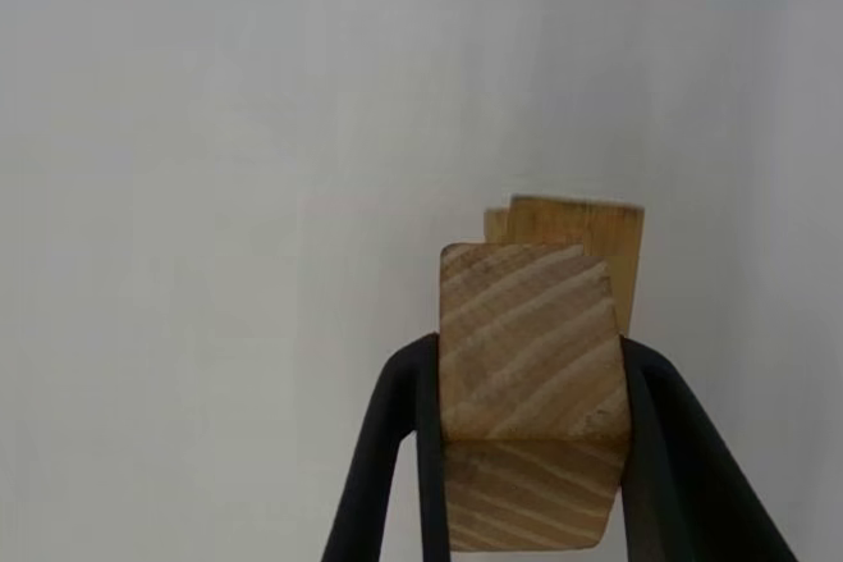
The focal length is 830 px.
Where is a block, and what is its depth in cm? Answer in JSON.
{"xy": [531, 365], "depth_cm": 10.9}
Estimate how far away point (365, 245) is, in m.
0.226
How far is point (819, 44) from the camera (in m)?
0.216
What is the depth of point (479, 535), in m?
0.122
